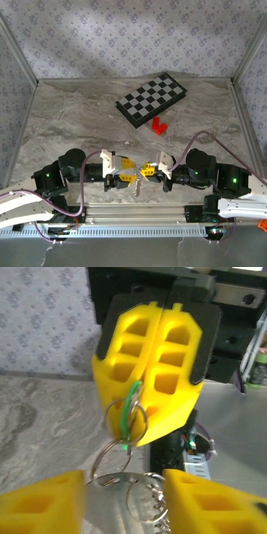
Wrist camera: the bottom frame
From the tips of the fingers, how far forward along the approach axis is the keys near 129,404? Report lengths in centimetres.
0.9 centimetres.
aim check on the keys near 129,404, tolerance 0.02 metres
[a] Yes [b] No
[b]
